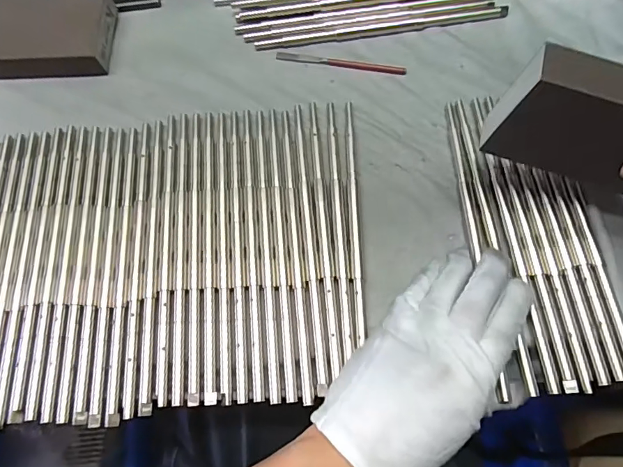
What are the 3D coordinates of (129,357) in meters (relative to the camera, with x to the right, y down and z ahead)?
(-0.116, 0.079, 0.277)

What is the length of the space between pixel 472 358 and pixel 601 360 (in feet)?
0.311

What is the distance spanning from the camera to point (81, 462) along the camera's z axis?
85.3 centimetres

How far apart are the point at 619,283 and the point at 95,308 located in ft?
1.128

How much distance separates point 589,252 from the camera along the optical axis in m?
0.289

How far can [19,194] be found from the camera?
1.061ft

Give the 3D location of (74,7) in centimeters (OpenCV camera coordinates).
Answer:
(-19.0, -18.1, 34.8)

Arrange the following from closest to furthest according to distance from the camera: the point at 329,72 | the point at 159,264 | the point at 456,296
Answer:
the point at 456,296, the point at 159,264, the point at 329,72

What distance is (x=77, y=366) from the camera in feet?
0.908

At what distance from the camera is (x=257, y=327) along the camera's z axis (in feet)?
0.924

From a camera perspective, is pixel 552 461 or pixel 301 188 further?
pixel 552 461

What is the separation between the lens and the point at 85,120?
0.349 metres

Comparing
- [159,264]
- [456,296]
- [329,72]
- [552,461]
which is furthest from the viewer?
[552,461]

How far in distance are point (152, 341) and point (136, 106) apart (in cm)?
19.1

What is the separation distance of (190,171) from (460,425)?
245mm

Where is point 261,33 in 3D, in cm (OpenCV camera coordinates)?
(-4.3, -17.1, 37.2)

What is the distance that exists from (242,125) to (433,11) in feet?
0.624

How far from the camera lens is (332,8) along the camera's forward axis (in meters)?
0.368

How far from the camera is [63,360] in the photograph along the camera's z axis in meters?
0.278

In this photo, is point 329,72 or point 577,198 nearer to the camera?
point 577,198

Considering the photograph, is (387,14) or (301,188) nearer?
(301,188)

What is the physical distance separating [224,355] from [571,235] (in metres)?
0.244

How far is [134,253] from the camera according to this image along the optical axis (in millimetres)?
302
